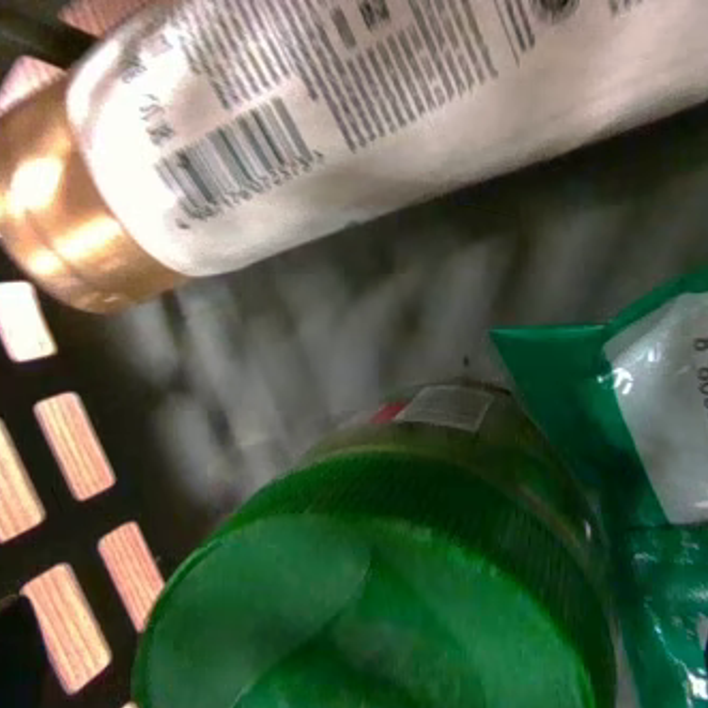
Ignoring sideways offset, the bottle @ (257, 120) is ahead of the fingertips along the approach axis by 5cm.
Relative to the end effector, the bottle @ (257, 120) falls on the left.
